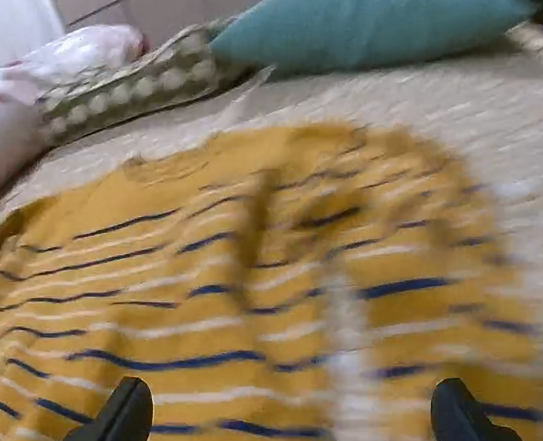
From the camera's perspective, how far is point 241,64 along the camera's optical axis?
64.9 cm

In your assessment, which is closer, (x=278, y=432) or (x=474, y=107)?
(x=278, y=432)

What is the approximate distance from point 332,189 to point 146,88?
0.463 metres

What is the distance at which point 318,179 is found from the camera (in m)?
0.326

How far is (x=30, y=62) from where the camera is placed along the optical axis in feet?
2.661

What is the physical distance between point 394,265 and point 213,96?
0.507 m

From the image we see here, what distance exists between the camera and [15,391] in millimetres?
239

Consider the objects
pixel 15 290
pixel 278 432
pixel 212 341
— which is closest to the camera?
pixel 278 432

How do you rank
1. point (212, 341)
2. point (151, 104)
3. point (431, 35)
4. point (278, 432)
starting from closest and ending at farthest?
point (278, 432) < point (212, 341) < point (431, 35) < point (151, 104)

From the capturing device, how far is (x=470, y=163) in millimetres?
316

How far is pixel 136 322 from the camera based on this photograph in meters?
0.254

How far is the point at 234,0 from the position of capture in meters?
2.033

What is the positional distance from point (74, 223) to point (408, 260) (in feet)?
1.166

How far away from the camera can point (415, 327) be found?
205 millimetres

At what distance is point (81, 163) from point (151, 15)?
72.28 inches

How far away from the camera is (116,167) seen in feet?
1.853

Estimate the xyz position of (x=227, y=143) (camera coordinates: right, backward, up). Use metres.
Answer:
(-0.046, -0.449, 0.080)

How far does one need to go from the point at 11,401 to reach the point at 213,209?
19.5cm

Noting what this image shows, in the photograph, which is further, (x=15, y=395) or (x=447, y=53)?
(x=447, y=53)

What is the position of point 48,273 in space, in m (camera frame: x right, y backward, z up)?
(-0.214, -0.376, -0.046)

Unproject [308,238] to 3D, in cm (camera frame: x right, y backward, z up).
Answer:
(2.3, -27.4, -1.2)

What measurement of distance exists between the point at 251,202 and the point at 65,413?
182 mm
